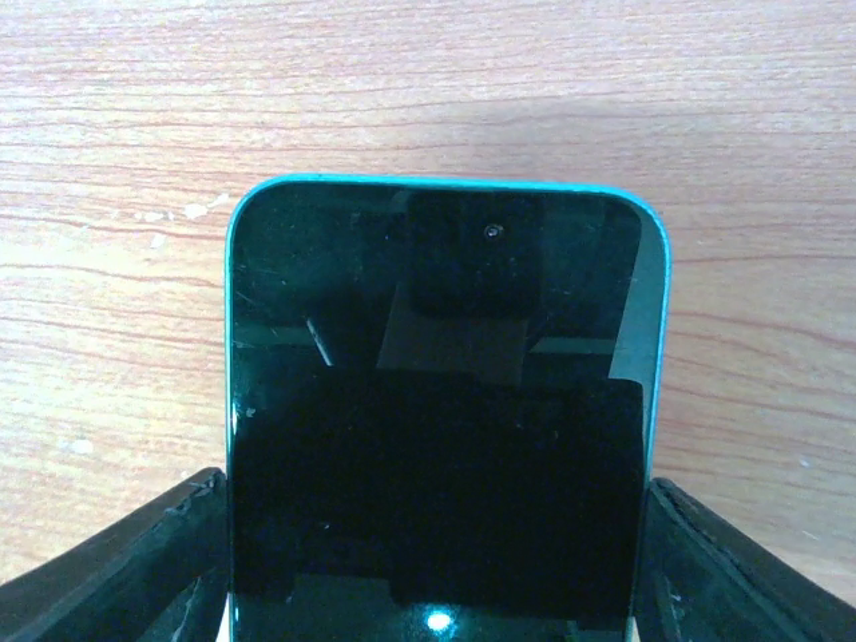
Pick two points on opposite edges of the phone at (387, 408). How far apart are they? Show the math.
True span ≈ 7.0 cm
Edges: (228, 408), (653, 408)
Apparent span = 653 - 228 = 425 px
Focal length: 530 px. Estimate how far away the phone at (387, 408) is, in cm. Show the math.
Distance from the camera = focal length · true span / apparent span = 530 · 7.0 / 425 = 8.7 cm
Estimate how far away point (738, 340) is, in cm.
14.0
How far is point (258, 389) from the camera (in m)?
0.087
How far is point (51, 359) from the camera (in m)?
0.174
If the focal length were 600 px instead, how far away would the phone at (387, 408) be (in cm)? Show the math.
Distance from the camera = focal length · true span / apparent span = 600 · 7.0 / 425 = 9.9 cm
